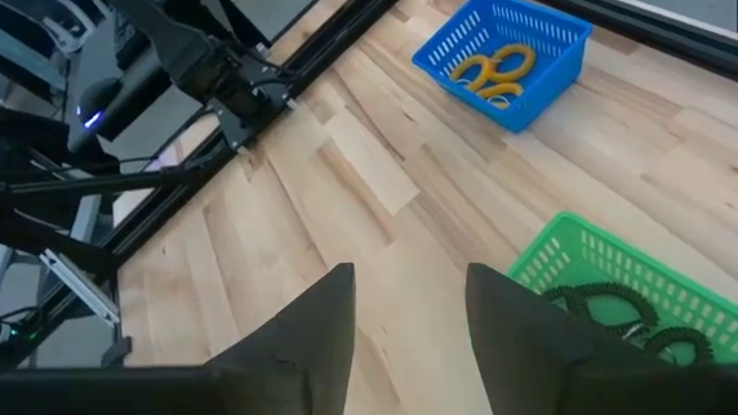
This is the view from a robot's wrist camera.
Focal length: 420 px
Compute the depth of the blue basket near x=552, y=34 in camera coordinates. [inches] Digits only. 16.2
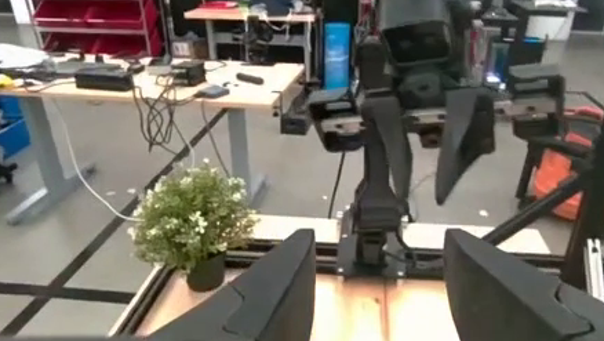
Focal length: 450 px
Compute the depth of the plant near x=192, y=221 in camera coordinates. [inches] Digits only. 27.2
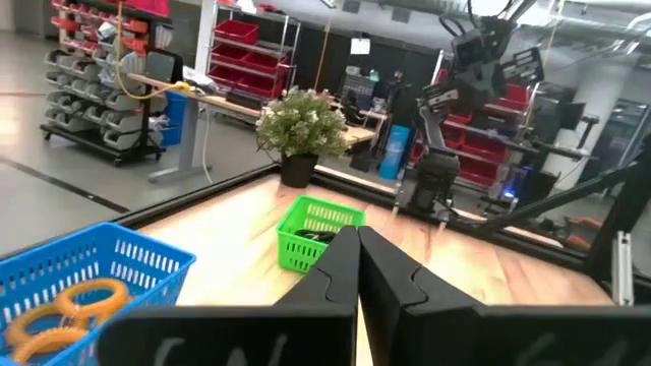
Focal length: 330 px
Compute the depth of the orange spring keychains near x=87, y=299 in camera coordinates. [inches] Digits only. 12.1
